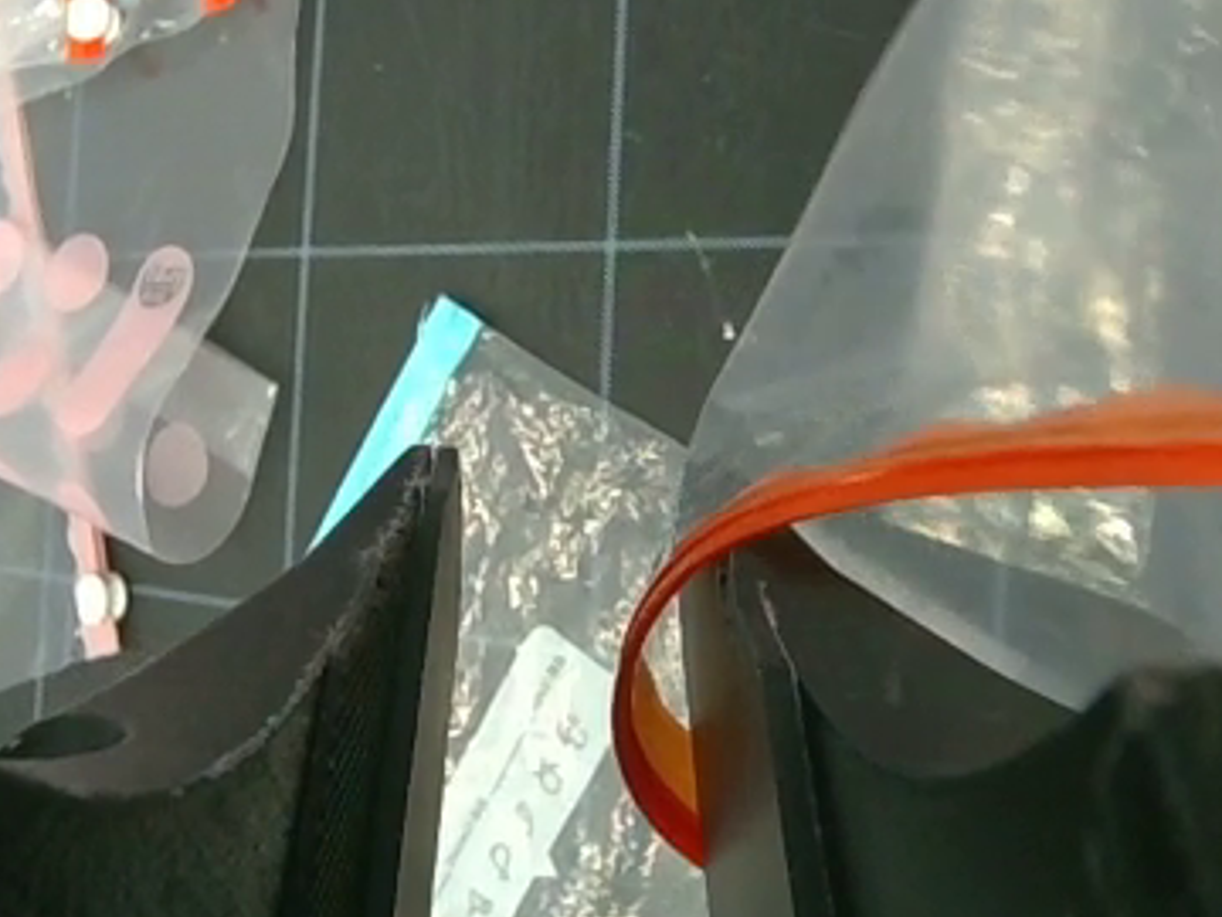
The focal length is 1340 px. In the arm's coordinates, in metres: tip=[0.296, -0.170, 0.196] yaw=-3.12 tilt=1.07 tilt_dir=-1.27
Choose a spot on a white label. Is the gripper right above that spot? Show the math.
White label: pixel (531, 762)
Where the gripper would land: (928, 491)
Gap right in the image ≈ -0.108 m
Gap up in the image ≈ -0.072 m
Image right, in the arm's axes = (cos(yaw), sin(yaw)) = (cos(-3.12), sin(-3.12)) = (-1.000, -0.022)
Image up, in the arm's axes = (-sin(yaw), cos(yaw)) = (0.022, -1.000)
Move = gap right · image right + gap up · image up = -0.108 · (-1.000, -0.022) + (-0.072) · (0.022, -1.000) = (0.106, 0.074) m
Target = tip + move = (0.296, -0.170) + (0.106, 0.074) = (0.402, -0.096) m
Length of the move = √(0.106² + 0.074²) = 0.129 m
Lined up (within 0.02 m)? 0.129 ≥ 0.02, so no
